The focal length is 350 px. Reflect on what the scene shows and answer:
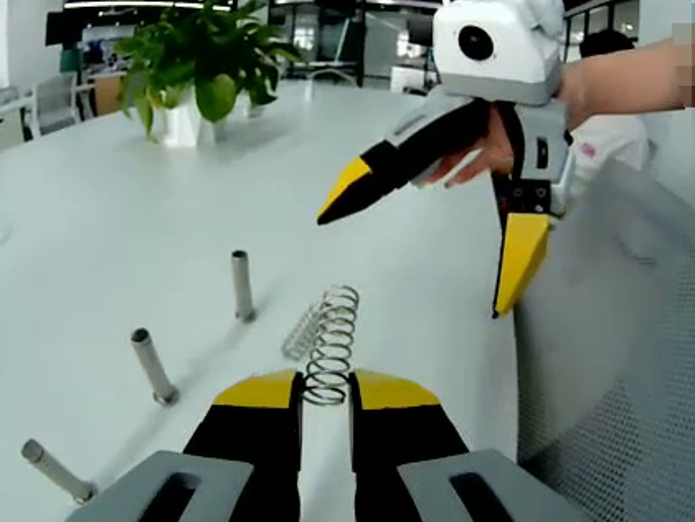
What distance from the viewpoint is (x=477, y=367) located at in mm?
237

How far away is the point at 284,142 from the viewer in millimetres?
663

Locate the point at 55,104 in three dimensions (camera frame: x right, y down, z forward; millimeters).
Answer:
(-2423, -1234, 1926)

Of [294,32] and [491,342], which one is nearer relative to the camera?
[491,342]

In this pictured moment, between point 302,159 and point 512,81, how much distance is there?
0.459m

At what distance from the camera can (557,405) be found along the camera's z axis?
0.207 metres

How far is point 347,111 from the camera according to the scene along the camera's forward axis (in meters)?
1.015

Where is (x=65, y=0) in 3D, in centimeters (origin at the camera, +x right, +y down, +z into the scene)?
(-428.9, -388.0, 285.0)

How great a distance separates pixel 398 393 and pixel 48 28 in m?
4.027

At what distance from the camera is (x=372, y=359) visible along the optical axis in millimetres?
240

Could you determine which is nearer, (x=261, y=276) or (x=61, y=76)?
(x=261, y=276)

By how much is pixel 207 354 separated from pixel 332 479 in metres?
0.122

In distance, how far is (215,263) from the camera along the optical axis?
12.33 inches

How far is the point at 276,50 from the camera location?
54.7 centimetres

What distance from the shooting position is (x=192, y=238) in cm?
34.3

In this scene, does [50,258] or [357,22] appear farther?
[357,22]

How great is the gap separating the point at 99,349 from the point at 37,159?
673mm
